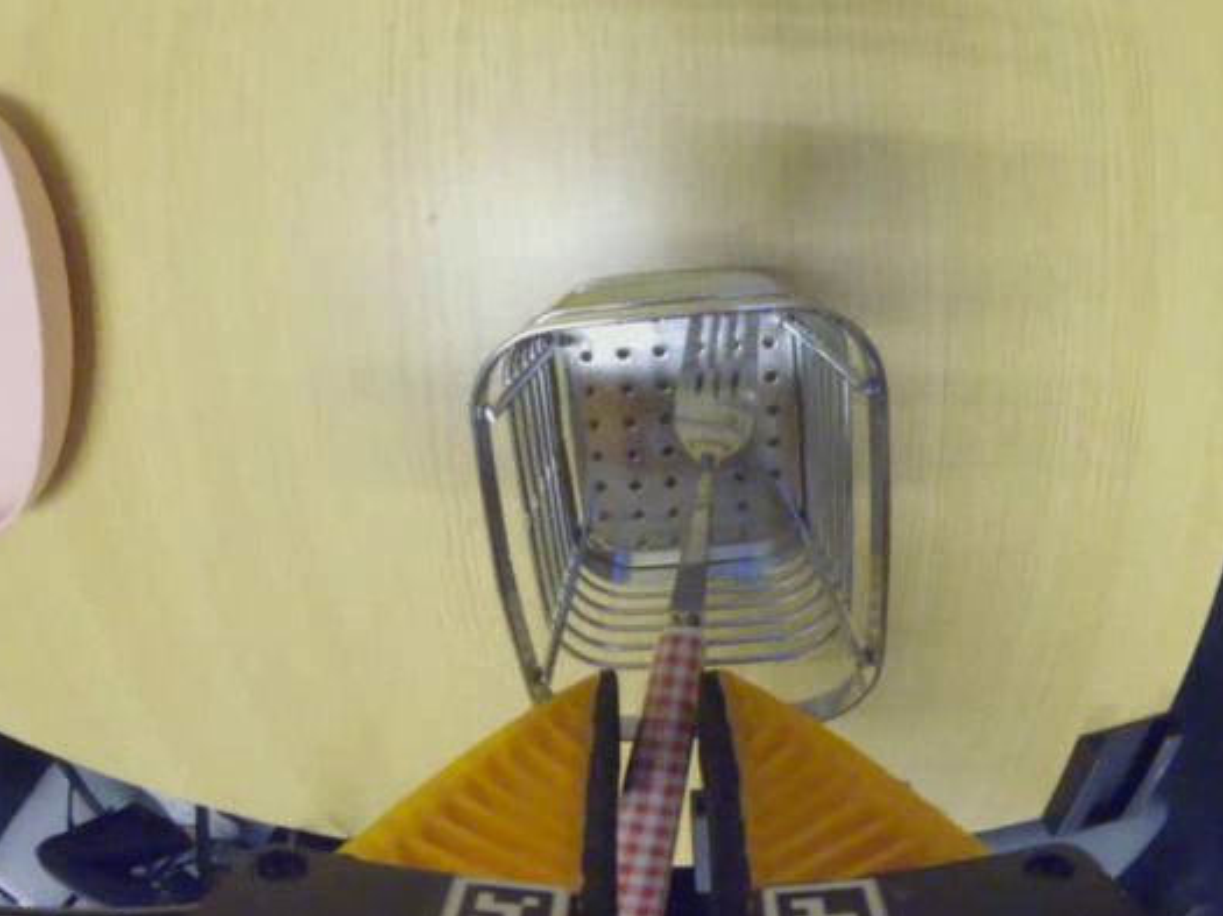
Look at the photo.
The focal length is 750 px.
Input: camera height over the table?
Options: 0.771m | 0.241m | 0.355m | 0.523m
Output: 0.241m
